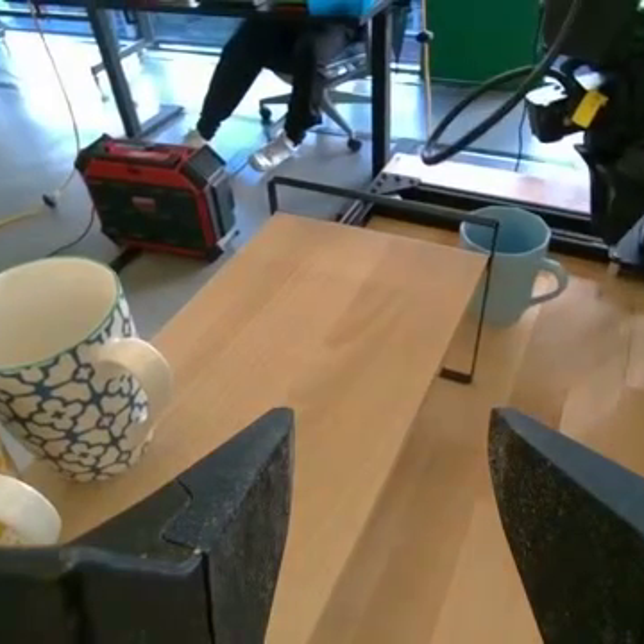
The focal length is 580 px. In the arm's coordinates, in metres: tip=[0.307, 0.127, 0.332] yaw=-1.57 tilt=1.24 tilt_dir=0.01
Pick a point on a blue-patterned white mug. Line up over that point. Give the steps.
Blue-patterned white mug: at (70, 378)
Going straight down, the gripper lands: below the image
Gap right in the image: about -0.136 m
Gap up in the image: about 0.118 m
Image right, in the arm's axes = (cos(yaw), sin(yaw)) = (cos(-1.57), sin(-1.57)) = (0.001, -1.000)
Image up, in the arm's axes = (-sin(yaw), cos(yaw)) = (1.000, 0.001)
Move = gap right * image right + gap up * image up = -0.136 * (0.001, -1.000) + 0.118 * (1.000, 0.001) = (0.118, 0.136) m
Target = tip + move = (0.307, 0.127) + (0.118, 0.136) = (0.425, 0.263) m
Distance to move = sqrt(0.118^2 + 0.136^2) = 0.180 m
Lined up to begin with (within 0.02 m)? 0.180 >= 0.02, so no
